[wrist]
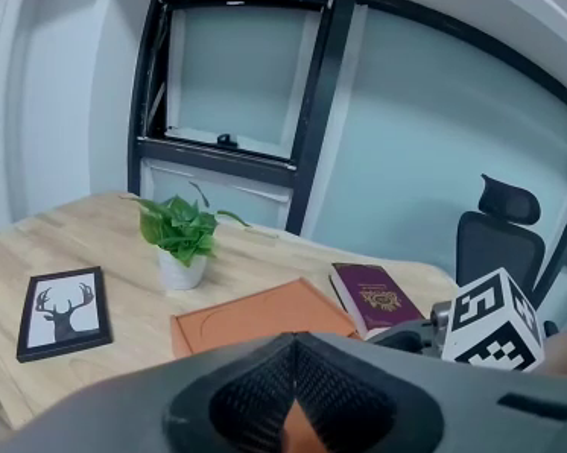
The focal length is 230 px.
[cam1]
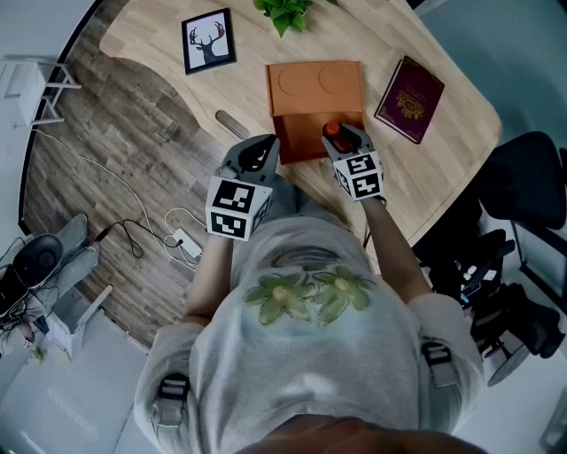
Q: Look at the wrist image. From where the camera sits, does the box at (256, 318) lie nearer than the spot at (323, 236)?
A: Yes
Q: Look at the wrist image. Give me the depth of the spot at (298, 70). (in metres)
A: 0.971
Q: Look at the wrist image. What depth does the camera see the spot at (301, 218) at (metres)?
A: 1.056
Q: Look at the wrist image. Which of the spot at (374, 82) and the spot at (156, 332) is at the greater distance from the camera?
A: spot at (374, 82)
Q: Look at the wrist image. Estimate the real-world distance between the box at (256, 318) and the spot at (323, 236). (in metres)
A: 0.892
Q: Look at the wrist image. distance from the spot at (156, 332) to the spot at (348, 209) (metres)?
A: 0.974
